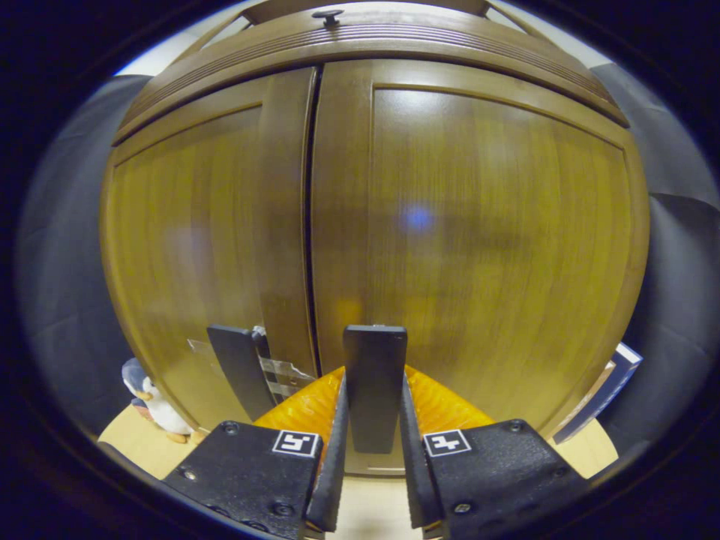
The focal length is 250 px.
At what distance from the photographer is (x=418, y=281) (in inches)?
5.22

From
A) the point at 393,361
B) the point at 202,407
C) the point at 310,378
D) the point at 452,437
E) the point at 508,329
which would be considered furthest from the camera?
the point at 202,407

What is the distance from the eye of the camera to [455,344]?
141mm

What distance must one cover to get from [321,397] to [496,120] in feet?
0.647

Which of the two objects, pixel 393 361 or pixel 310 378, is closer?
pixel 393 361

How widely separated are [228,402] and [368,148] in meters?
0.286

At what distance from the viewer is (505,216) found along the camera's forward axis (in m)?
0.115

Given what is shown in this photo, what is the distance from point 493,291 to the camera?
12.8cm

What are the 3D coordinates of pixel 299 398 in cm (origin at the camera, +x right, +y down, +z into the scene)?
(-3.0, 7.0, 9.8)

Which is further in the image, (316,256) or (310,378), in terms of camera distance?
(310,378)

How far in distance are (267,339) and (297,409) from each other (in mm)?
78

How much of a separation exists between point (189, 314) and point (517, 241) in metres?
0.245

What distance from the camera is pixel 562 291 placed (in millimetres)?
121

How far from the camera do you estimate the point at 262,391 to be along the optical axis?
12.7 cm

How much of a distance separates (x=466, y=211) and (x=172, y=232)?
0.202 metres

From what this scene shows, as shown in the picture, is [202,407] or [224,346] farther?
[202,407]

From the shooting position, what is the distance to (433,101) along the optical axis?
0.102 metres

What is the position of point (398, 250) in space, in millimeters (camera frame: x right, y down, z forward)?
(21, -12, 129)

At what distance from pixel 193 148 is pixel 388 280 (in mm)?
176

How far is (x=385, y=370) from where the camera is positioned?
0.109 m

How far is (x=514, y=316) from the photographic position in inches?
5.14

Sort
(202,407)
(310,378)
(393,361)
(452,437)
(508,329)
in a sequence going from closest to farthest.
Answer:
(452,437) → (393,361) → (508,329) → (310,378) → (202,407)

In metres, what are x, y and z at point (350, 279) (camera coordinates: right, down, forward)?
(-0.005, 0.006, 0.137)
